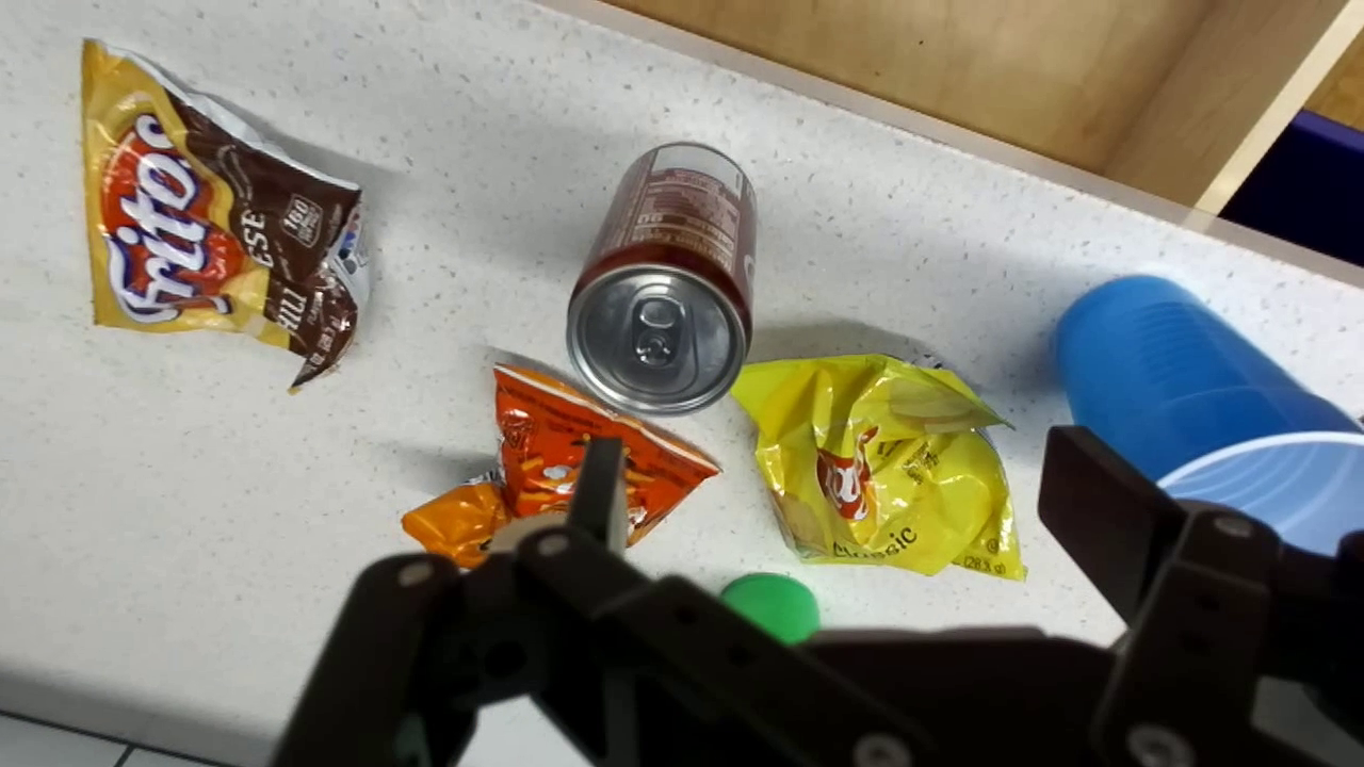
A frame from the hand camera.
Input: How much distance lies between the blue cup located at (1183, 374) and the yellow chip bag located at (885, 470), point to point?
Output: 12.4 cm
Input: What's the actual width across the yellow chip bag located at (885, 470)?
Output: 10.9 cm
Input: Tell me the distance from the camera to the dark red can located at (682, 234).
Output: 23.0 cm
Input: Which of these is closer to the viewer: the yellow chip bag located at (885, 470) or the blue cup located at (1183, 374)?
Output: The blue cup
